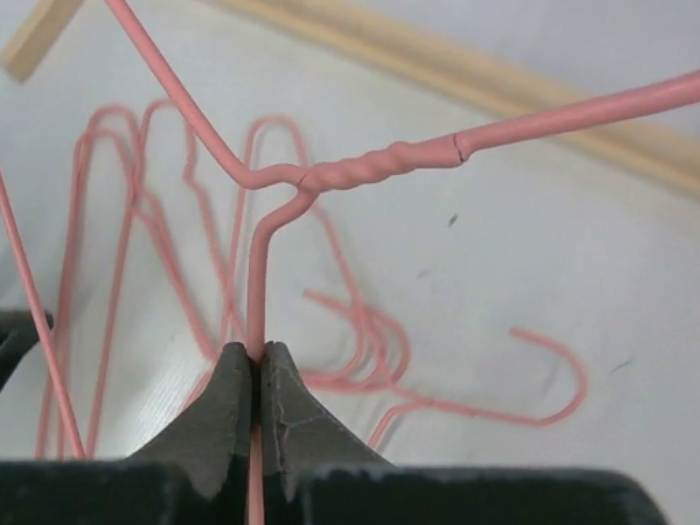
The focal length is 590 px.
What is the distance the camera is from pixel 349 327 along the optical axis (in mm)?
404

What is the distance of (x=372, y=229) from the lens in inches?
16.76

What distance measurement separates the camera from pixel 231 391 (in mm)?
104

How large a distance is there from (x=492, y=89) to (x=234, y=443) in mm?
415

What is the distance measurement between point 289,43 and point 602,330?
30.9 centimetres

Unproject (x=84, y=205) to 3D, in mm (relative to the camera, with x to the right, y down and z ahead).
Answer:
(-200, -43, 424)

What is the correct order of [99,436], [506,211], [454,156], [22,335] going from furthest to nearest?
[506,211] > [99,436] > [22,335] > [454,156]

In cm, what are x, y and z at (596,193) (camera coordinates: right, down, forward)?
(16.8, -4.7, 43.8)

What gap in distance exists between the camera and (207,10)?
478 mm

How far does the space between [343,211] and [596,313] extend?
0.18m

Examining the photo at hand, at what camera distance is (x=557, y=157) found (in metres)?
0.45

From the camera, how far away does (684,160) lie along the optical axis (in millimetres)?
438

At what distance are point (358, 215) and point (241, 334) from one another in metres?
0.12

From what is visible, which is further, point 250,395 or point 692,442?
point 692,442

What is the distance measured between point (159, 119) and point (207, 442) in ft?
1.35

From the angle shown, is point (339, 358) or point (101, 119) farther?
point (101, 119)

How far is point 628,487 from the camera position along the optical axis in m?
0.04

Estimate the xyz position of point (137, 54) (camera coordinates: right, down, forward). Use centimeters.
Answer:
(-17.2, -16.9, 46.4)

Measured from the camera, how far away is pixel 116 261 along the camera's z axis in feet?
1.35

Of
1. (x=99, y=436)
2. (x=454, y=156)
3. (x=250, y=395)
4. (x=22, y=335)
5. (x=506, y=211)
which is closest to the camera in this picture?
(x=250, y=395)

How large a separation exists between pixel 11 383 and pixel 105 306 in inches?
3.35

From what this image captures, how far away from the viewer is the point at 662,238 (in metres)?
0.43
